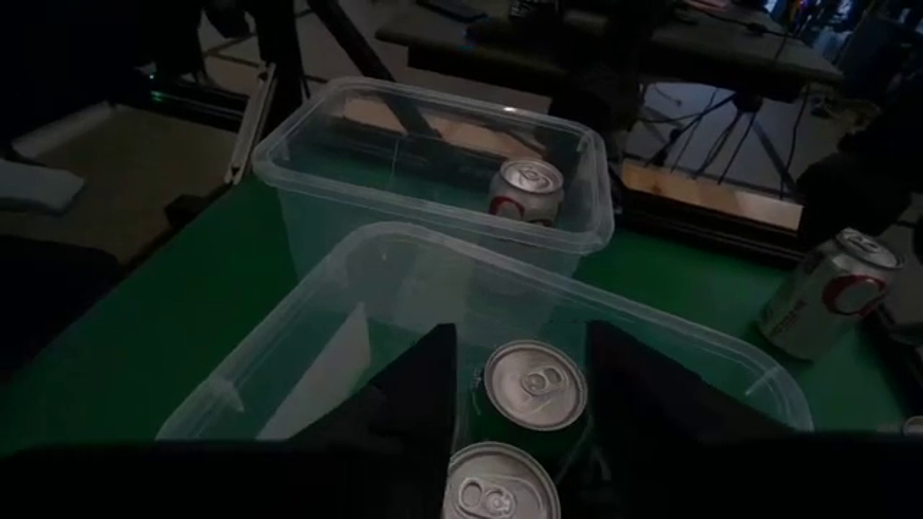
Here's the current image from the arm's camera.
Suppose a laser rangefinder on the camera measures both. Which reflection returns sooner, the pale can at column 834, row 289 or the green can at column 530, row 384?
The green can.
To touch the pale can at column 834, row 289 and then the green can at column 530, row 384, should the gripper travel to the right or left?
Left.
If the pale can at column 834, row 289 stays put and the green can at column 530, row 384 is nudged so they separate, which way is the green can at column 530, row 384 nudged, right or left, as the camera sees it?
Left.
